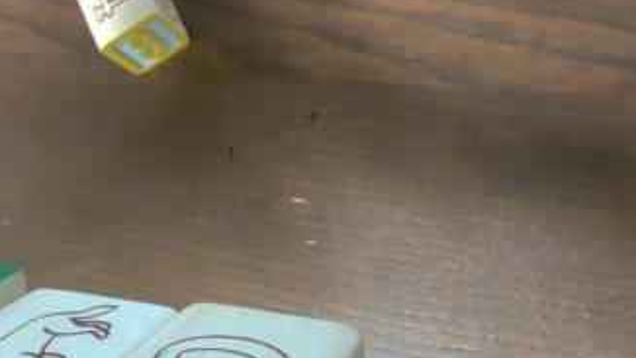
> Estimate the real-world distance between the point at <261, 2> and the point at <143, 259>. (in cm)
Approx. 12.2 centimeters
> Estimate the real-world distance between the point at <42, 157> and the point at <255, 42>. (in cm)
Approx. 11.4 centimeters
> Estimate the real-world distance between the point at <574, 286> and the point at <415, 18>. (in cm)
Approx. 12.2 centimeters
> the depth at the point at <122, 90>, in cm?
Approx. 29.8 centimeters
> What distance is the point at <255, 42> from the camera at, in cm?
Approx. 28.0 centimeters
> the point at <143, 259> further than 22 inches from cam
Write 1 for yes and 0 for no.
0
